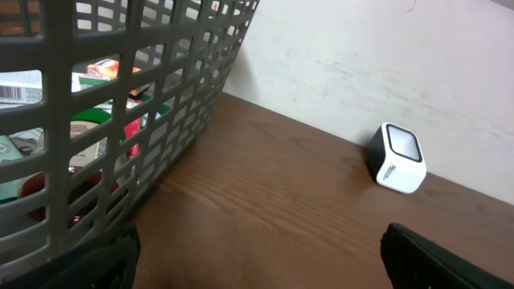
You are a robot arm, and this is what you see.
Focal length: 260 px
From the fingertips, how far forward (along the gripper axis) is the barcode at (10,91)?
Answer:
0.203 meters
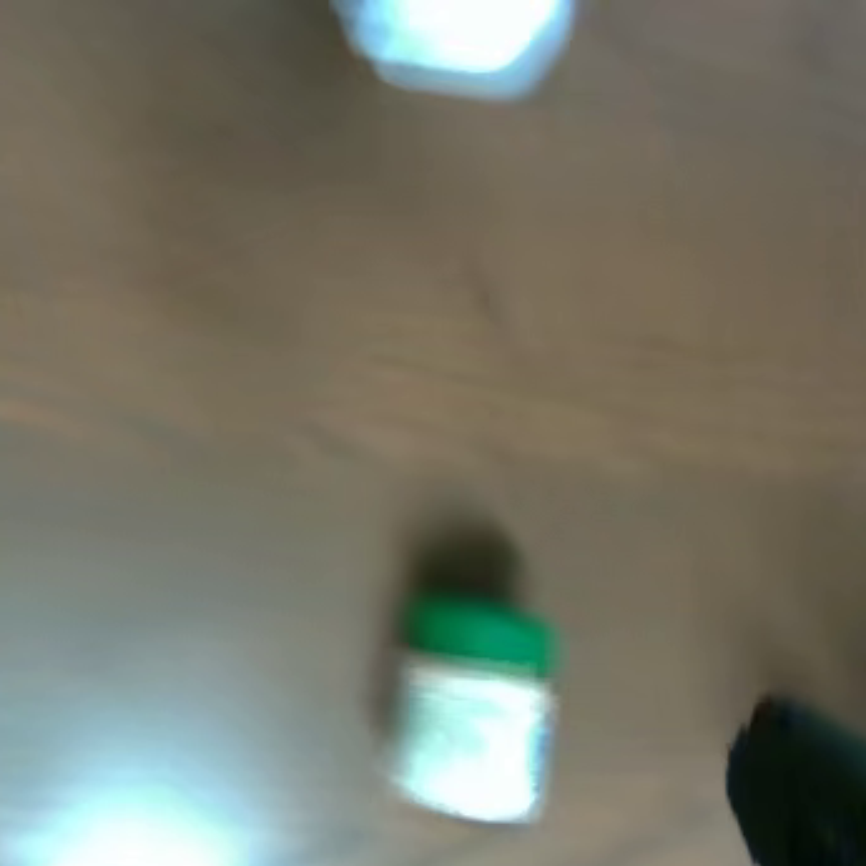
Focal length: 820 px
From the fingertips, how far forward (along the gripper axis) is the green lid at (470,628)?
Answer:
0.214 meters
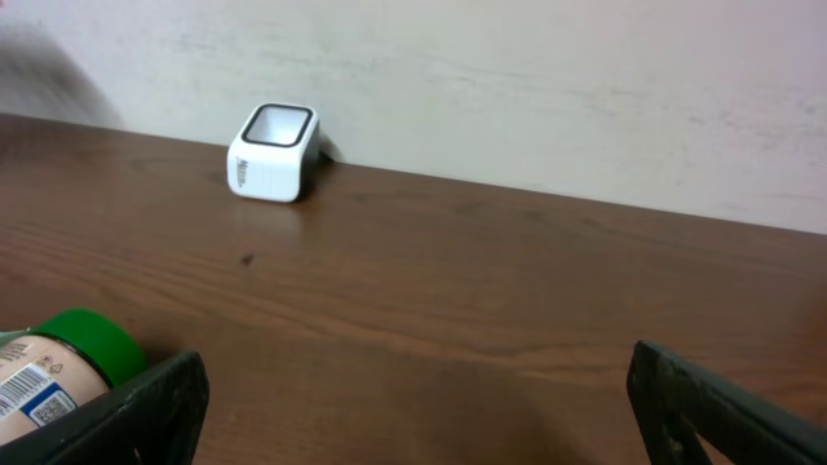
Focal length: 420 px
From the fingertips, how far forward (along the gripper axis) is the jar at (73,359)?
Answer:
0.093 meters
